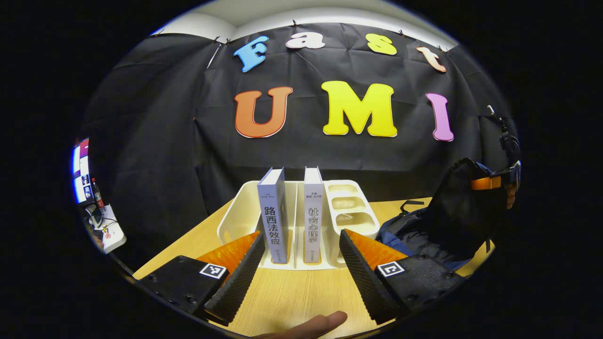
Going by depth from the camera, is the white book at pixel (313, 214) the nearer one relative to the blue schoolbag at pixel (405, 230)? Yes.
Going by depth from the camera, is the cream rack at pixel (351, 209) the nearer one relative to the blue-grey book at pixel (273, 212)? No.
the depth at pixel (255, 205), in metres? The depth is 0.437 m.
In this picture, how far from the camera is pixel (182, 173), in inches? Looks like 24.0 in.
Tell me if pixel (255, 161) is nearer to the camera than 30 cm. No.
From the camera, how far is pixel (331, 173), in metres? It's about 0.638 m away.
